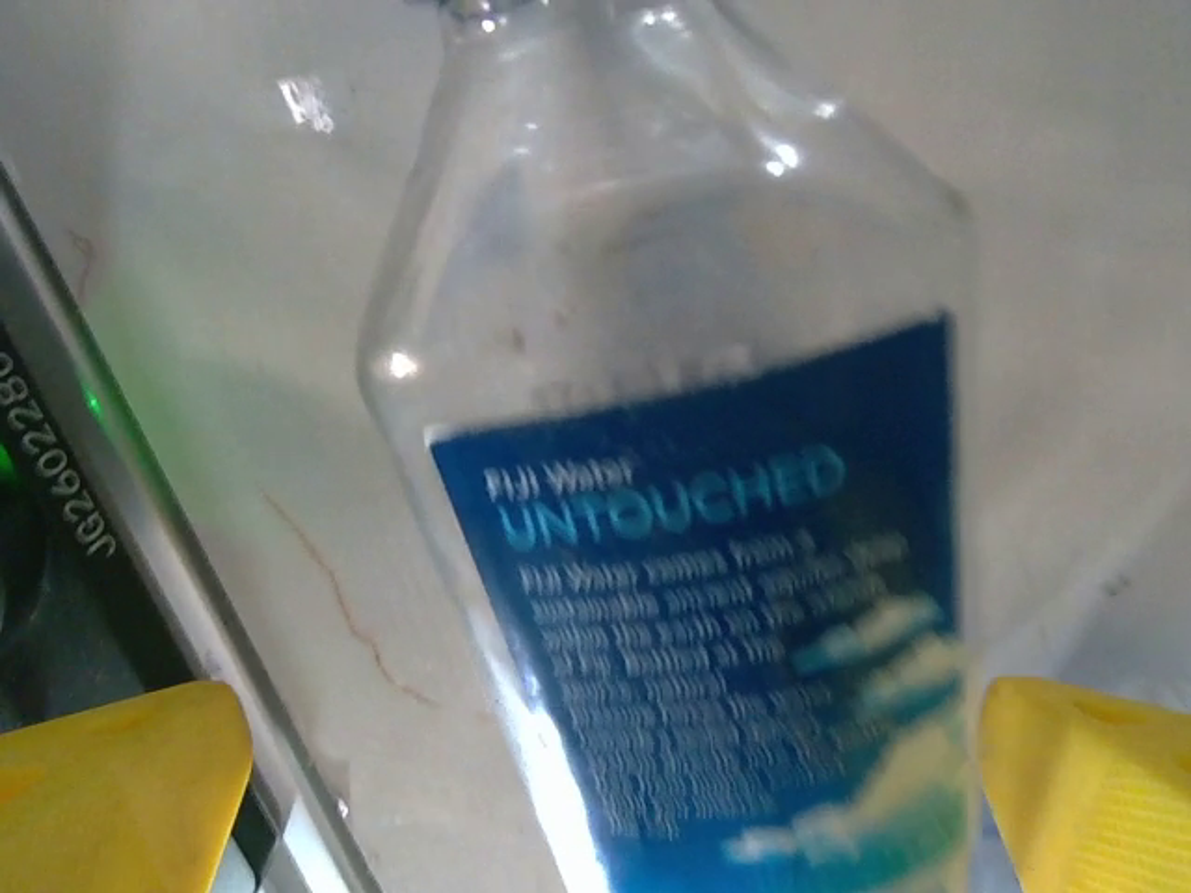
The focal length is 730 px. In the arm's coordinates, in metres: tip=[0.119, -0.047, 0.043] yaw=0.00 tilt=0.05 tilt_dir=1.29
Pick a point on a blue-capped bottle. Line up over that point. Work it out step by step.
Blue-capped bottle: pixel (683, 603)
Where the gripper would land: (608, 717)
Offset right in the picture ≈ 0.006 m
Offset up in the picture ≈ 0.033 m
Picture right, in the arm's axes = (cos(yaw), sin(yaw)) = (cos(0.00), sin(0.00)) = (1.000, 0.000)
Picture up, in the arm's axes = (-sin(yaw), cos(yaw)) = (0.000, 1.000)
Move = offset right × picture right + offset up × picture up = 0.006 × (1.000, 0.000) + 0.033 × (0.000, 1.000) = (0.006, 0.033) m
Target = tip + move = (0.119, -0.047) + (0.006, 0.033) = (0.125, -0.014) m
Length of the move = √(0.006² + 0.033²) = 0.034 m
Lined up already (within 0.02 m)? 0.034 ≥ 0.02, so no
